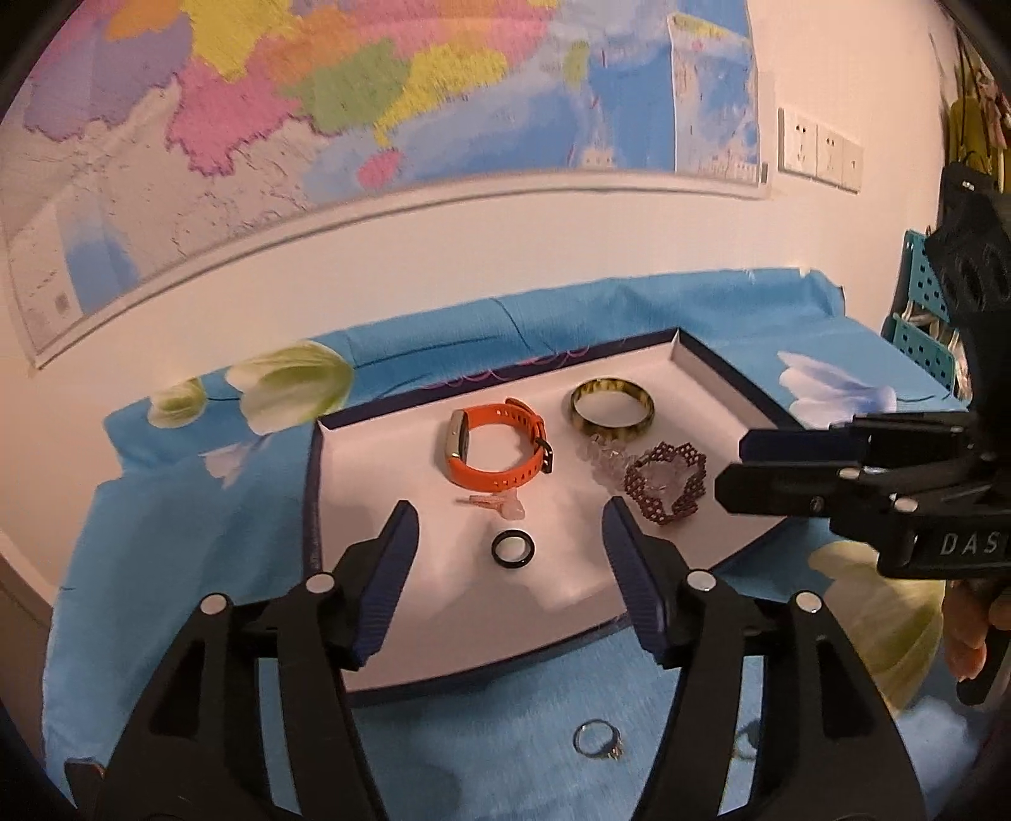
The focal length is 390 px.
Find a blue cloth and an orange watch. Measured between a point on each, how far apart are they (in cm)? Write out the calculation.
Blue cloth: at (184, 528), depth ≈ 19.8 cm
Orange watch: at (514, 414), depth ≈ 26.0 cm
Gap in the image plane ≈ 25.4 cm
Depth gap = 26.0 - 19.8 = 6.2 cm
Straight-line distance = √(gap in the image plane² + depth gap²) = √(25.4² + 6.2²) = 26.1 cm
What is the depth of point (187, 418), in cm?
28.7
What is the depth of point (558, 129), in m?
0.268
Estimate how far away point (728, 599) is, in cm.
6.6
